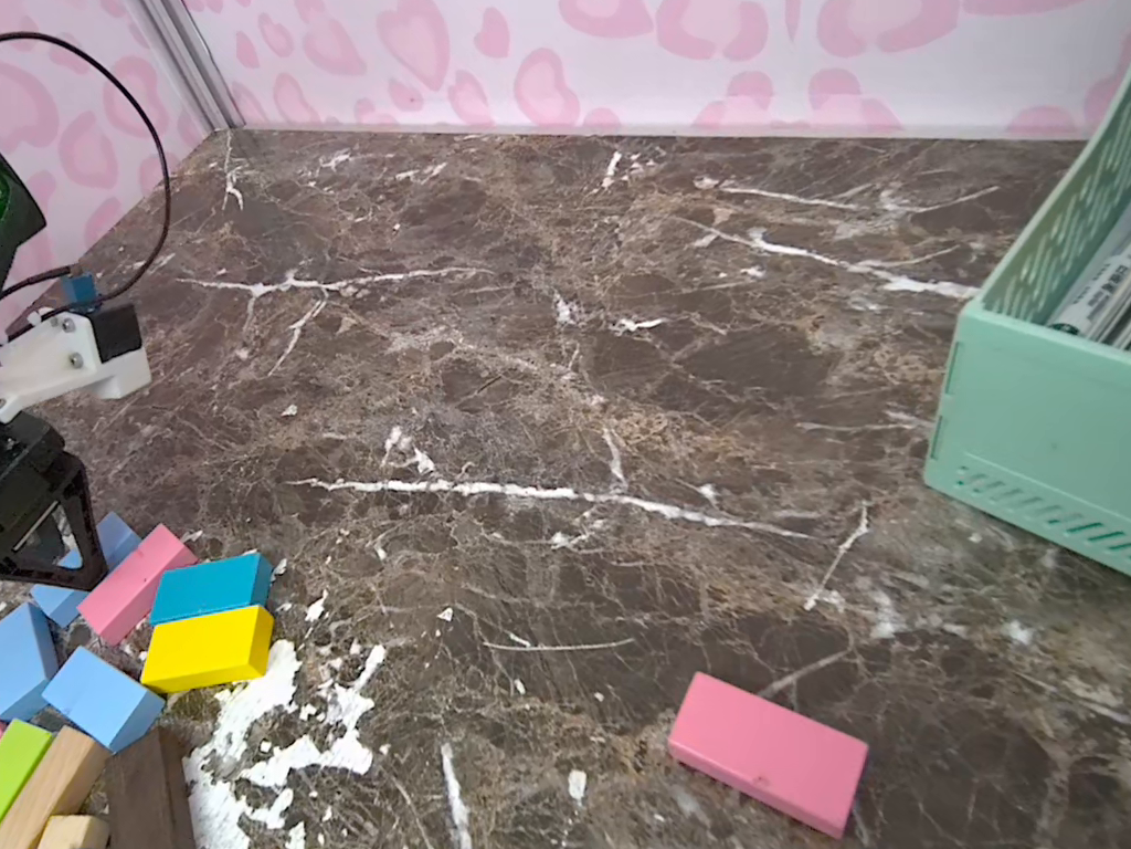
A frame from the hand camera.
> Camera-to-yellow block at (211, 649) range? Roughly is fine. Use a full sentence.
The depth of the yellow block at (211, 649) is 14 inches.
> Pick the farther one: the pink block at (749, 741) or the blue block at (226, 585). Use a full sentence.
Given the pink block at (749, 741) and the blue block at (226, 585), the farther one from the lens is the blue block.
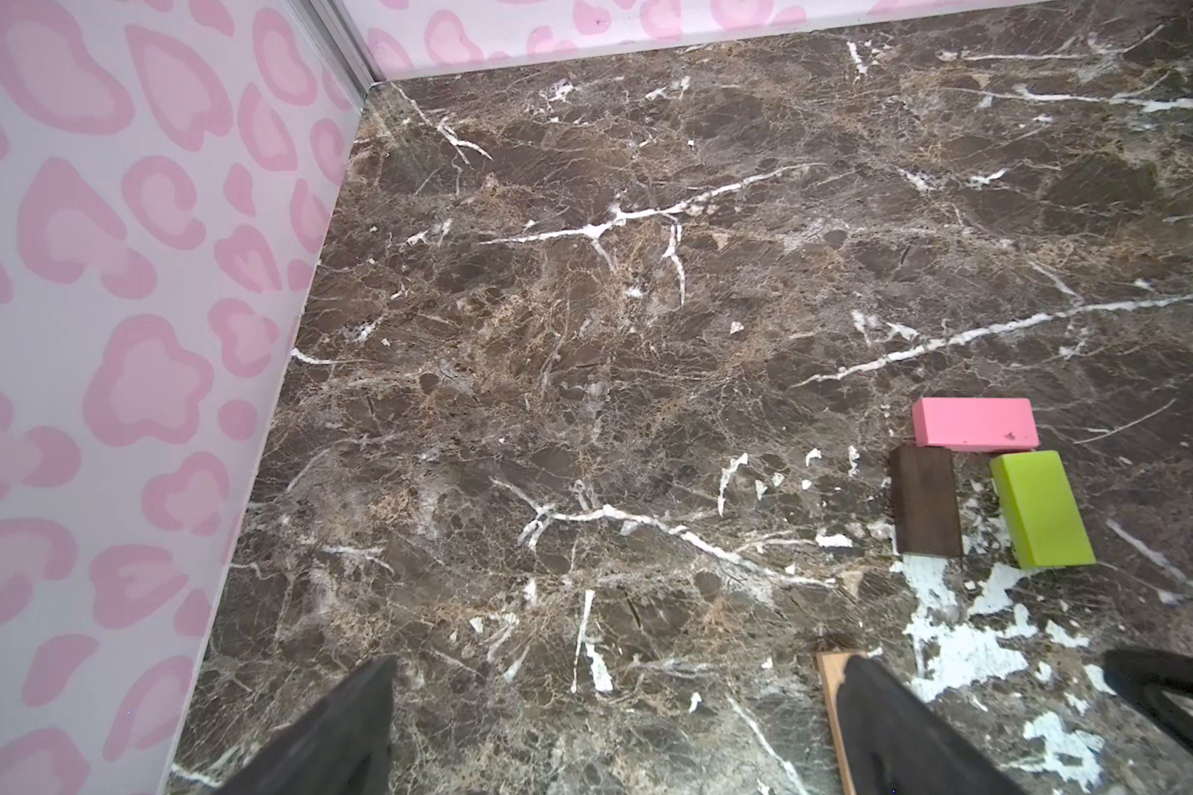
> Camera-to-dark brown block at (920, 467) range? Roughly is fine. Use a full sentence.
The depth of the dark brown block at (920, 467) is 11 inches.
